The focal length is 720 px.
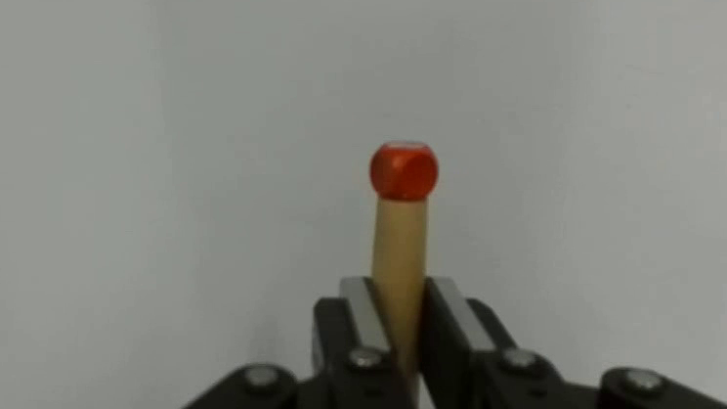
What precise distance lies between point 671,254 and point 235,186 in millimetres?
157

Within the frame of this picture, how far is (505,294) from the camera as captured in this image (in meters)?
0.282

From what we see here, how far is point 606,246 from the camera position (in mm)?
269

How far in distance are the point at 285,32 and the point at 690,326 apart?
0.606 ft

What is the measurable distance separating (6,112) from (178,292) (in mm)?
98

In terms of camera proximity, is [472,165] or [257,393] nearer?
[257,393]

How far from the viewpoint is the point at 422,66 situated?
237 millimetres

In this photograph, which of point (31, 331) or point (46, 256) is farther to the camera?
point (31, 331)

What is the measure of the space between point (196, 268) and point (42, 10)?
113 mm

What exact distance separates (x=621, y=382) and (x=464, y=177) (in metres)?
0.137

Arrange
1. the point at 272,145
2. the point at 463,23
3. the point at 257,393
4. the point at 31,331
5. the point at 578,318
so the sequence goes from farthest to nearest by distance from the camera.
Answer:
the point at 31,331 > the point at 578,318 > the point at 272,145 > the point at 463,23 > the point at 257,393

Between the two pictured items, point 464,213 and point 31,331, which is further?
point 31,331

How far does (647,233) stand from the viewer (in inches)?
10.43

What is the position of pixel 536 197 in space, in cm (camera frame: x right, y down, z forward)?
(5.9, -0.2, 26.0)

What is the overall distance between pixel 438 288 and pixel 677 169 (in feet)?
0.410

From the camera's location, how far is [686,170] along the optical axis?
252 millimetres

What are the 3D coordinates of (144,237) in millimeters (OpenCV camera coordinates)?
(-88, 13, 279)

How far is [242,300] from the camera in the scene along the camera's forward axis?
29.2 centimetres

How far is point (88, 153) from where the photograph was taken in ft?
0.854

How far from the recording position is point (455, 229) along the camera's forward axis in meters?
0.268

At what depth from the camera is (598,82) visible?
23.8 cm

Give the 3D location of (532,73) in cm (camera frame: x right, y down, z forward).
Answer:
(5.2, -4.1, 23.7)

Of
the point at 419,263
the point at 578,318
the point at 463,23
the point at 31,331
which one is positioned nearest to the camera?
the point at 419,263
